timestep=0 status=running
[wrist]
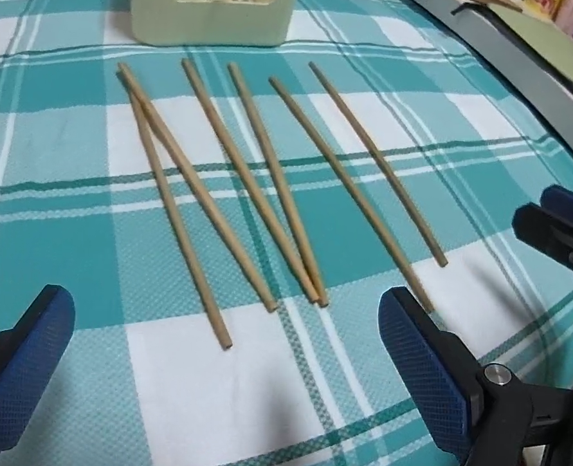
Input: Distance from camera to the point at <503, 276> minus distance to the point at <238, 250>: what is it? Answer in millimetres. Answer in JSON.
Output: {"estimate_mm": 42}
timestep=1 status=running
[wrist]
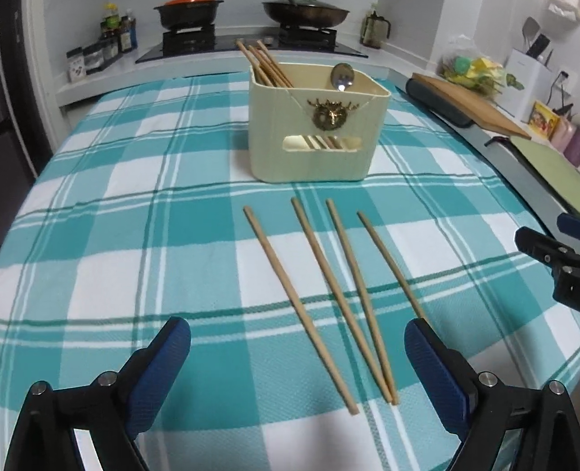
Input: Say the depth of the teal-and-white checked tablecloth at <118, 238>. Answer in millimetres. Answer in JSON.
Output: {"estimate_mm": 261}
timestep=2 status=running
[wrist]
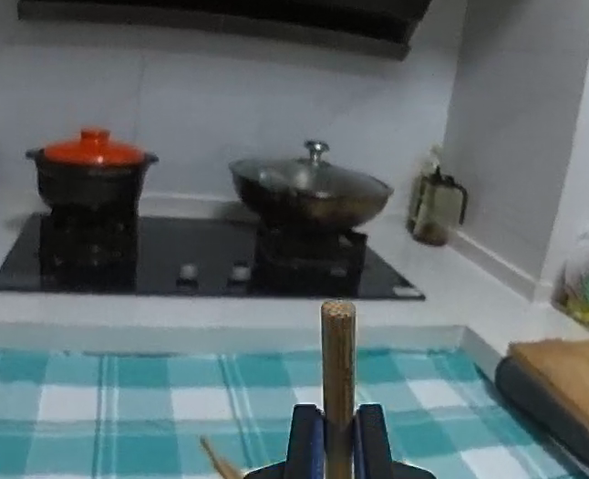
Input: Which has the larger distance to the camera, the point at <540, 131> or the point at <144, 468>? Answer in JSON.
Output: {"estimate": "point at <540, 131>"}
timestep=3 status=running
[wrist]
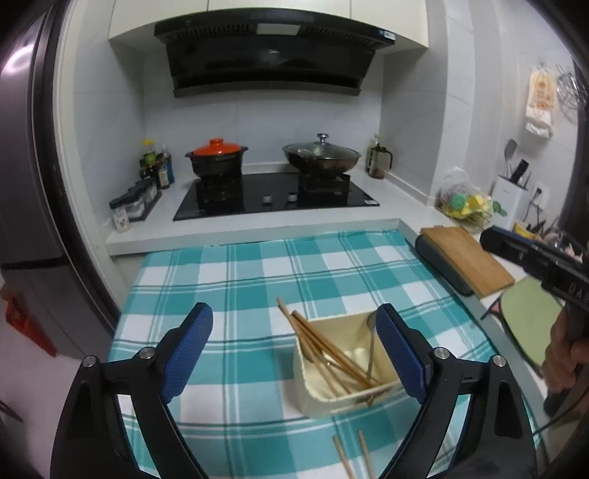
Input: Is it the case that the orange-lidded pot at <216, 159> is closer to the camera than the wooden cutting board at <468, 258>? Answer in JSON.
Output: {"estimate": false}
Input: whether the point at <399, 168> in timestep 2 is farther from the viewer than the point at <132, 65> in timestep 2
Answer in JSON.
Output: {"estimate": true}
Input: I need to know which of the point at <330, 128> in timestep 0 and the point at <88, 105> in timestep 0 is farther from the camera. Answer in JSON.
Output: {"estimate": "point at <330, 128> in timestep 0"}
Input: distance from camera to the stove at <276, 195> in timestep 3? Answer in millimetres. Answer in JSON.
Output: {"estimate_mm": 845}
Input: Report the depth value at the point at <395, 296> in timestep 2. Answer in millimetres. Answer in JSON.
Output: {"estimate_mm": 987}
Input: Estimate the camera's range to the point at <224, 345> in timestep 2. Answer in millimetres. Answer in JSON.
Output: {"estimate_mm": 810}
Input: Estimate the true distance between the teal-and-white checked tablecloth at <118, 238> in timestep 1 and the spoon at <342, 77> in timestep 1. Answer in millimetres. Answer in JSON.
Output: {"estimate_mm": 358}
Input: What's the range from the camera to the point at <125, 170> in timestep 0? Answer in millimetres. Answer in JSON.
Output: {"estimate_mm": 231}
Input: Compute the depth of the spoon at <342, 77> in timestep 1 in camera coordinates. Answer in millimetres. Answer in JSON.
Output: {"estimate_mm": 349}
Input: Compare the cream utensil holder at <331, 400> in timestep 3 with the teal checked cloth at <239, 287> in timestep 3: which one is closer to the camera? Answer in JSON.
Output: {"estimate": "cream utensil holder"}
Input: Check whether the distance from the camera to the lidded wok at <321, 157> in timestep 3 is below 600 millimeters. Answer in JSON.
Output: {"estimate": false}
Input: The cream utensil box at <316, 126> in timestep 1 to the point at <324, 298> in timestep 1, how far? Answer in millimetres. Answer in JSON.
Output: {"estimate_mm": 182}
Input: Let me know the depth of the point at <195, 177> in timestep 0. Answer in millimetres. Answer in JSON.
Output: {"estimate_mm": 236}
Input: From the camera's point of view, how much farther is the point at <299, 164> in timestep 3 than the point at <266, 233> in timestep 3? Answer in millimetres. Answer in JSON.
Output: {"estimate_mm": 151}
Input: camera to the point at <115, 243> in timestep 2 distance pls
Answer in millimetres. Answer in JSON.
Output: {"estimate_mm": 980}
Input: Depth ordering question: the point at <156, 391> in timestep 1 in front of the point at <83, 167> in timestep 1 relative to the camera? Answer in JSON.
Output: {"estimate": true}
